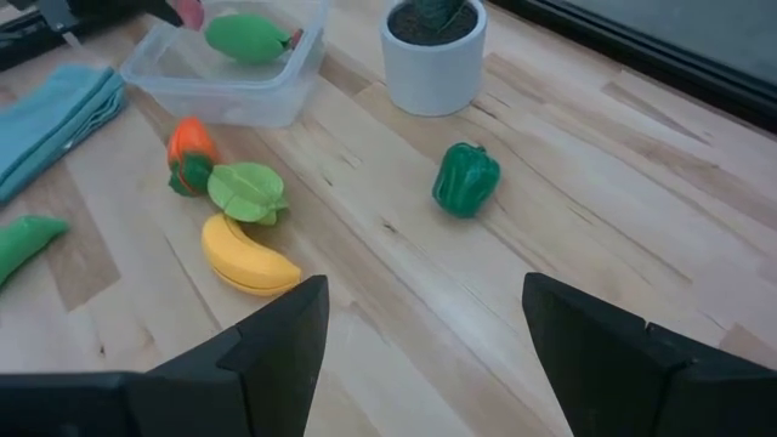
Looking down from my wrist, is the banana at <251, 267> off to my left? Return a boolean. true
Is the gripper going to be short of the banana at <251, 267> even after moving 8 centimetres in the direction it points? Return a boolean. true
